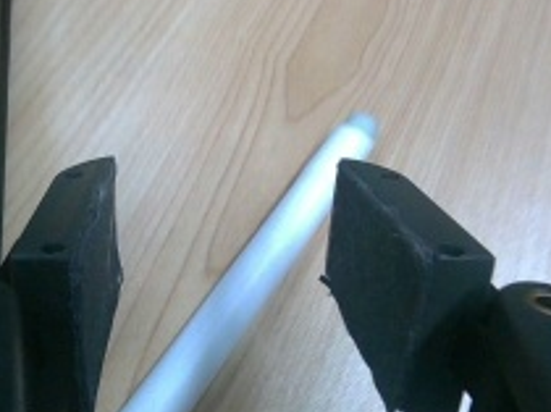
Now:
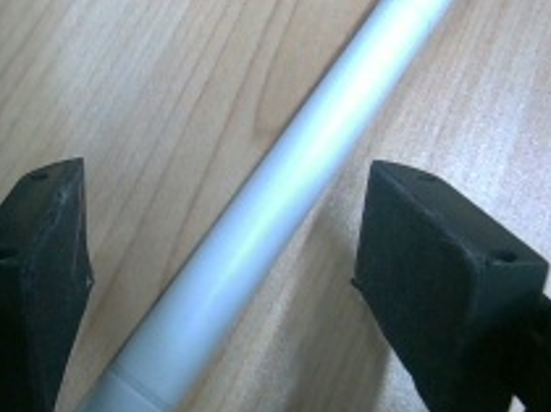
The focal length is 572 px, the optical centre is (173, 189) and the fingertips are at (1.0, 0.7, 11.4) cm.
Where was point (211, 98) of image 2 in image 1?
[173, 243]
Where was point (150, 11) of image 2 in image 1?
[130, 172]
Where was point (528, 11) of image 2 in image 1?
[415, 179]
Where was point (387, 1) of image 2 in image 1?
[311, 166]
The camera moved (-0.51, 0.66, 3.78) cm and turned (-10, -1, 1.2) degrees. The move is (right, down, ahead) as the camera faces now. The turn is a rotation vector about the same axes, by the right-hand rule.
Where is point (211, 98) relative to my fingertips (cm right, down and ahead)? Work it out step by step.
Same point in image 1: (173, 243)
Lens distortion: small
Without the rotation = (173, 243) rotated by (10, 1, -1.2) degrees = (183, 143)
Parallax in y = 143 - 98 = 45 px
Pixels from centre = 143 - 189 = -46 px
Depth = (focal length · move down - pixels from centre · move ahead) / parallax = (572 · 0.66 - (-46) · 3.78) / 45 = (377.52 - (-173.88)) / 45 = 551.4 / 45 = 12.3 cm
Right of the camera = (x - centre x) · depth / focal length = (211 - 173) · 12.3 / 572 = 0.8 cm
Down from the camera = (y - centre y) · depth / focal length = (98 - 189) · 12.3 / 572 = -2.0 cm
From the fingertips = (right, down, depth) - fingertips = (0.8, -2.0, 12.3) - (1.0, 0.7, 11.4) = (-0.2, -2.7, 0.9) cm
Would closing now pinch that exact spot? no
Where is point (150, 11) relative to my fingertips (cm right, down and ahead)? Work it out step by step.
Same point in image 1: (130, 172)
Lens distortion: small
Without the rotation = (130, 172) rotated by (10, 1, -1.2) degrees = (138, 71)
Parallax in y = 71 - 11 = 60 px
Pixels from centre = 71 - 189 = -118 px
Depth = (focal length · move down - pixels from centre · move ahead) / parallax = (572 · 0.66 - (-118) · 3.78) / 60 = (377.52 - (-446.04)) / 60 = 823.56 / 60 = 13.7 cm
Right of the camera = (x - centre x) · depth / focal length = (150 - 173) · 13.7 / 572 = -0.6 cm
Down from the camera = (y - centre y) · depth / focal length = (11 - 189) · 13.7 / 572 = -4.3 cm
From the fingertips = (right, down, depth) - fingertips = (-0.6, -4.3, 13.7) - (1.0, 0.7, 11.4) = (-1.6, -5.0, 2.3) cm
Would closing now pinch that exact spot? no
